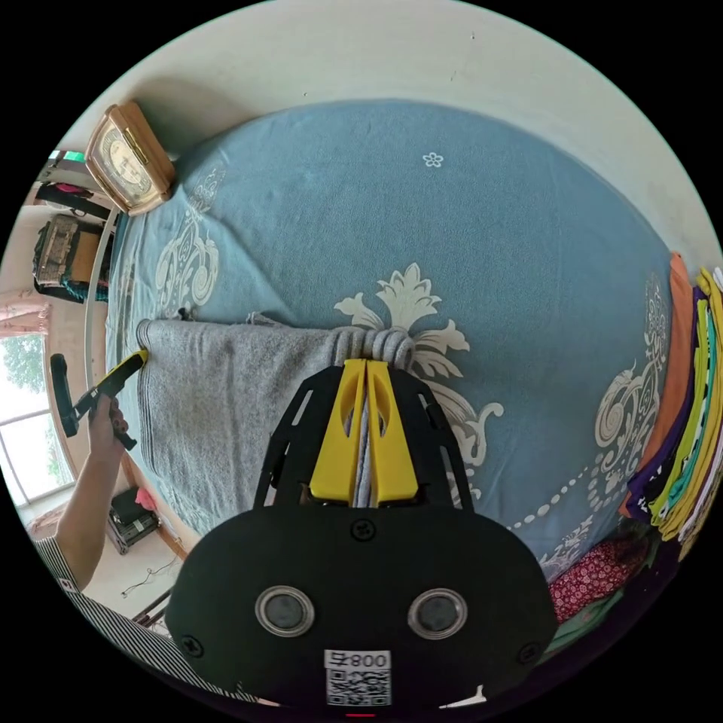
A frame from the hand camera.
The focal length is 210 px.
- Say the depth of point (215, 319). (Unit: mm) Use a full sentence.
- From the lens, point (215, 319) is about 260 mm away.
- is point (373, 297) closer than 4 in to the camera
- no
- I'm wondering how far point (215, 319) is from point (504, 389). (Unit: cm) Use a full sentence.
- A string stretched from point (504, 389) to point (215, 319) would measure 38.1 cm.
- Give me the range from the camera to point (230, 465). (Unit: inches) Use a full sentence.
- Measured from the camera, point (230, 465) is 9.4 in away.
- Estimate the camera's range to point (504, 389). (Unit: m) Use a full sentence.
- The distance from the camera to point (504, 389) is 0.186 m.
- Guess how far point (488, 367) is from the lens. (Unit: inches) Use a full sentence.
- Point (488, 367) is at a depth of 7.4 in.
